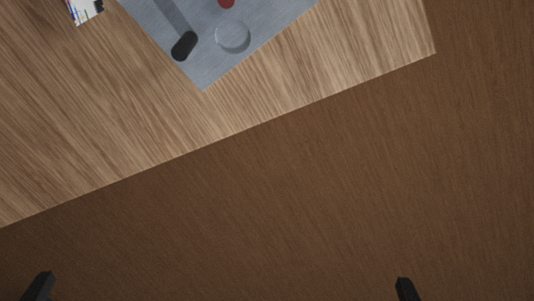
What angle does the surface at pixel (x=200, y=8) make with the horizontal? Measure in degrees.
0 degrees
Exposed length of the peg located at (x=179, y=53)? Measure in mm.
50 mm
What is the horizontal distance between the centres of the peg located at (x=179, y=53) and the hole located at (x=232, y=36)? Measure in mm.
49 mm
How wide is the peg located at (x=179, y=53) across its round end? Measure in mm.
18 mm
